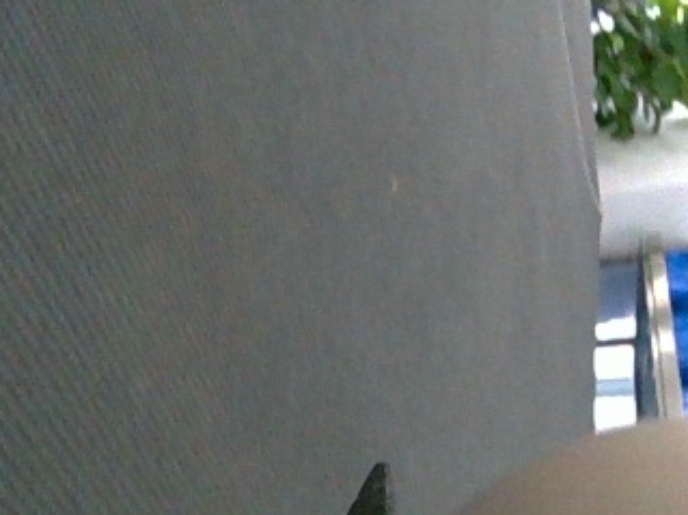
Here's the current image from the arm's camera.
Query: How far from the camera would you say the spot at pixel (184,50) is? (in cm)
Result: 19.1 cm
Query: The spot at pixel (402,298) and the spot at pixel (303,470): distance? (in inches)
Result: 4.4 in
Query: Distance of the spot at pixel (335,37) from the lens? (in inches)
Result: 11.3 in
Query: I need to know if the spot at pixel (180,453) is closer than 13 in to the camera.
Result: Yes
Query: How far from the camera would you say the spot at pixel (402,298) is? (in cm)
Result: 32.5 cm
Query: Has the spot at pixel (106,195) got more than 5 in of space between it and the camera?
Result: Yes
